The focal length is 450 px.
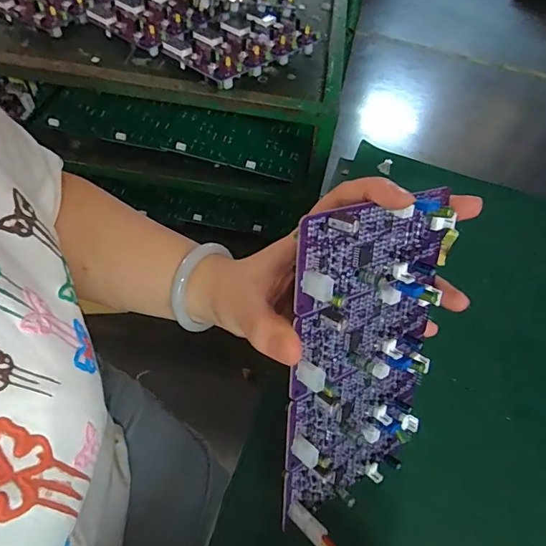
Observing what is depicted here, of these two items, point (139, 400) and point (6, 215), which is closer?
point (6, 215)

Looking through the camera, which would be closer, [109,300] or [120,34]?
[109,300]

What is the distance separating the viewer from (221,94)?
523 mm

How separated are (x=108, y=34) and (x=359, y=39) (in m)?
2.21

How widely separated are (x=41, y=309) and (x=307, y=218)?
14.4cm

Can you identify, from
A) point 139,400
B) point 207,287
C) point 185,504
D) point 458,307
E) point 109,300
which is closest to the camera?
point 458,307

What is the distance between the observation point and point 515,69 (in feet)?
7.49

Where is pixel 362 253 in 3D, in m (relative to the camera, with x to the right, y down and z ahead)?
(0.044, -0.010, 0.220)

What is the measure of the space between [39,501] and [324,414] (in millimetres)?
143

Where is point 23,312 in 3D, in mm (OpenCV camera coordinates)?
(-120, 19, 214)

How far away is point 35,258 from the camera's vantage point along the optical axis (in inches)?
9.45

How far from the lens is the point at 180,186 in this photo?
2.116 ft

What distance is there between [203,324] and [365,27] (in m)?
2.58

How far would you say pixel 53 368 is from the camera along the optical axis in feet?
0.73

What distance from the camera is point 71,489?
222 millimetres

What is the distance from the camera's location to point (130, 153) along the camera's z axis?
0.64 m

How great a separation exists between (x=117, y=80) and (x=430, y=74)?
230.7 cm

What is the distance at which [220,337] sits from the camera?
44.09 inches

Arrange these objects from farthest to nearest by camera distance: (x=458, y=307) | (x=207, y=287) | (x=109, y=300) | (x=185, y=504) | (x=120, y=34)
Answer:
(x=120, y=34) → (x=185, y=504) → (x=109, y=300) → (x=207, y=287) → (x=458, y=307)

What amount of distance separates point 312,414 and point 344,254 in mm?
89

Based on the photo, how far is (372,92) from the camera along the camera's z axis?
2152 mm

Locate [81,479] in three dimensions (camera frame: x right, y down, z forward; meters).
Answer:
(-0.098, 0.106, 0.230)

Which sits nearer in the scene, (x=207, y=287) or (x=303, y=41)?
(x=207, y=287)
